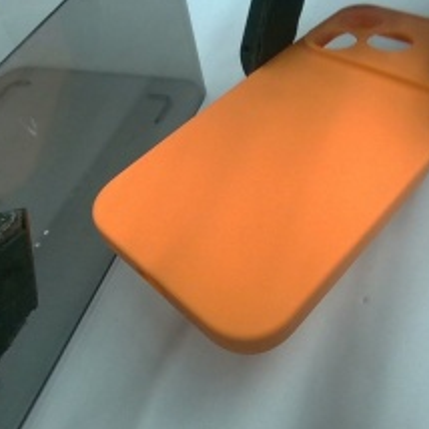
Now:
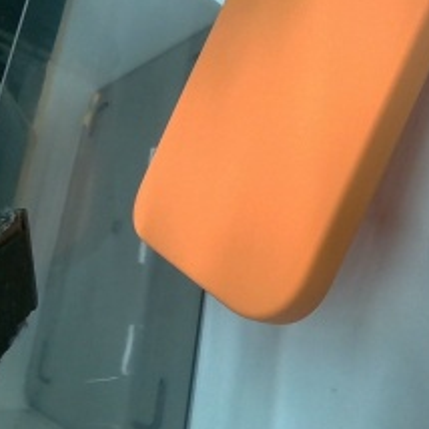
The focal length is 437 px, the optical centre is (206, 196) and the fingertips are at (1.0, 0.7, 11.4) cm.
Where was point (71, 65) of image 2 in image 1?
[5, 11]
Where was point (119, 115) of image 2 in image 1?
[40, 99]
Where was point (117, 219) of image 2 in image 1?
out of view
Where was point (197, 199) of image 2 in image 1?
[185, 214]
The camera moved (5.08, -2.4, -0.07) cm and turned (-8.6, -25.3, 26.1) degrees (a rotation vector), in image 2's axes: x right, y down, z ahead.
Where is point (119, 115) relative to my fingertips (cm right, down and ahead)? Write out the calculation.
In image 1: (40, 99)
Lens distortion: small
Corrected for the turn = (40, 99) rotated by (8.6, 25.3, -26.1) degrees = (194, 78)
Parallax in x = 194 - 119 = 75 px
Pixels from centre = 194 - 206 = -12 px
Depth = (focal length × move right - pixels from centre × move ahead) / parallax = (437 × 5.08 - (-12) × (-0.07)) / 75 = (2219.96 - 0.84) / 75 = 2219.12 / 75 = 29.6 cm
Right of the camera = (x - centre x) × depth / focal length = (119 - 206) × 29.6 / 437 = -5.9 cm
Down from the camera = (y - centre y) × depth / focal length = (115 - 196) × 29.6 / 437 = -5.5 cm
From the fingertips = (right, down, depth) - fingertips = (-5.9, -5.5, 29.6) - (1.0, 0.7, 11.4) = (-6.9, -6.2, 18.2) cm
Between the fingers? no
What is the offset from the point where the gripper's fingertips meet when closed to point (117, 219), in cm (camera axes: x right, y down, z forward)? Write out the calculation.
In image 1: out of view, so can't triangulate
Estimated depth ≈ 25.8 cm
Right of the camera = (x - centre x) × depth / focal length = (117 - 206) × 25.8 / 437 = -5.3 cm
Down from the camera = (y - centre y) × depth / focal length = (219 - 196) × 25.8 / 437 = 1.4 cm
From the fingertips = (right, down, depth) - fingertips = (-5.3, 1.4, 25.8) - (1.0, 0.7, 11.4) = (-6.3, 0.7, 14.4) cm
Between the fingers? no
